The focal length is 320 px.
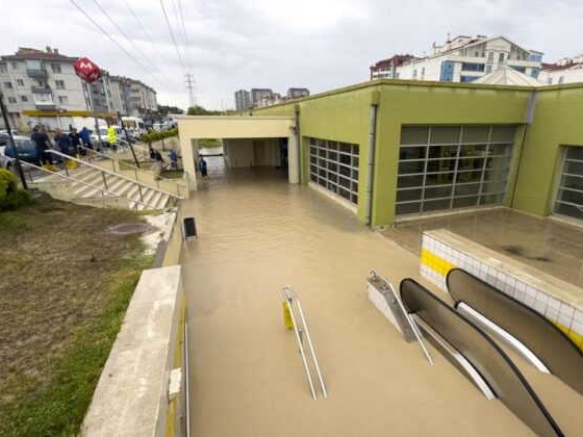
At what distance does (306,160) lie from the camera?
56.9ft

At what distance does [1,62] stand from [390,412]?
2882 inches

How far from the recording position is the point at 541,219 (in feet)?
34.4

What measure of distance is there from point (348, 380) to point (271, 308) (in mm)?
2204

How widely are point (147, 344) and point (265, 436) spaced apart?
1681 mm

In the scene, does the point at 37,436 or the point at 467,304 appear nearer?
the point at 37,436

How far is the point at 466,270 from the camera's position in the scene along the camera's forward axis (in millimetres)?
5704

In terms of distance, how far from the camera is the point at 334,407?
156 inches

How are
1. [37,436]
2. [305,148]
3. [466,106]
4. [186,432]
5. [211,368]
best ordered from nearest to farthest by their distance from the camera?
[37,436]
[186,432]
[211,368]
[466,106]
[305,148]

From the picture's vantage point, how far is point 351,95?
35.5 feet

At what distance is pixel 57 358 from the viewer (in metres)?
3.75

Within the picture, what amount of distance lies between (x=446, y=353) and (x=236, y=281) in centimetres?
446

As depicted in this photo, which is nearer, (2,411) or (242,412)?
(2,411)

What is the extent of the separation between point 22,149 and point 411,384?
57.2 ft

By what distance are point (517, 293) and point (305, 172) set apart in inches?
535

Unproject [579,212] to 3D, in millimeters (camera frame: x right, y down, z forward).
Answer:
(9738, -196, 9938)

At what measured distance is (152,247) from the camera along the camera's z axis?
7.27m

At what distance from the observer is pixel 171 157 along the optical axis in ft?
74.2

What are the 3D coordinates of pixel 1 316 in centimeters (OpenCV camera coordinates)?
(-378, 129, 459)

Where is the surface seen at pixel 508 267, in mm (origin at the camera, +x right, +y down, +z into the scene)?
(3601, 817, 4977)

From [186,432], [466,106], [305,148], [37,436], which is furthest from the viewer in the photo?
[305,148]

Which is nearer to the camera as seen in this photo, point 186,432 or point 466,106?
point 186,432

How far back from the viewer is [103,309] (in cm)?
475
